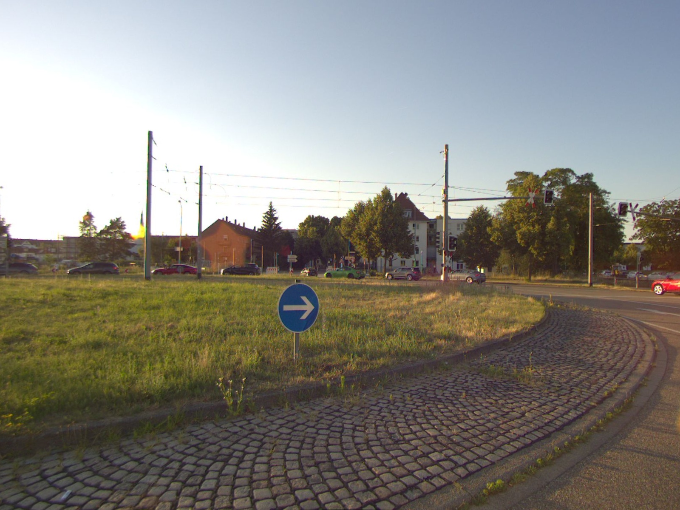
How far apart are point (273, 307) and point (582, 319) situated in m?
8.85

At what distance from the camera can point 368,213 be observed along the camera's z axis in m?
57.4

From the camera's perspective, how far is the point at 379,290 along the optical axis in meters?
16.8

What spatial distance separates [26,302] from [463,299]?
11996 millimetres

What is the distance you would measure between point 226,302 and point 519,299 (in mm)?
9657

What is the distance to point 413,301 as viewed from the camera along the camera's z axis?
12.7m

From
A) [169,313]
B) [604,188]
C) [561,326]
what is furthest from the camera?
[604,188]

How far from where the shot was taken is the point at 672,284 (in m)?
28.0

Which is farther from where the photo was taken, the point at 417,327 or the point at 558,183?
the point at 558,183

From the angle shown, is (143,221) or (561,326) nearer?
(561,326)

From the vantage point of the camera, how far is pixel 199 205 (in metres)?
33.5

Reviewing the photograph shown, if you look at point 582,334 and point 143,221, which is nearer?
point 582,334

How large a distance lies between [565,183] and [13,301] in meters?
52.7

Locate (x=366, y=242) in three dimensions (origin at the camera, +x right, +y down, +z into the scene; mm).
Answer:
(3748, -1646, 58338)

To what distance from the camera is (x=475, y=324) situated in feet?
27.2

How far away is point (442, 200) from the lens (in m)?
26.2

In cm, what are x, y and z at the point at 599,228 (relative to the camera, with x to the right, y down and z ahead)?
(3674, -357, 5870)

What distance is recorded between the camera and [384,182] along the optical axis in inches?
2335

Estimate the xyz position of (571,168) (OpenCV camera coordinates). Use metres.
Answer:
(29.03, -10.39, 52.14)

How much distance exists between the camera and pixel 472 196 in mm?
26701

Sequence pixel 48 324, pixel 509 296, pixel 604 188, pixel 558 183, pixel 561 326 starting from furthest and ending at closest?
1. pixel 604 188
2. pixel 558 183
3. pixel 509 296
4. pixel 561 326
5. pixel 48 324

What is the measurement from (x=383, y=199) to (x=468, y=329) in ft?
171

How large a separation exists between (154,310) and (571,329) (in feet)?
28.4
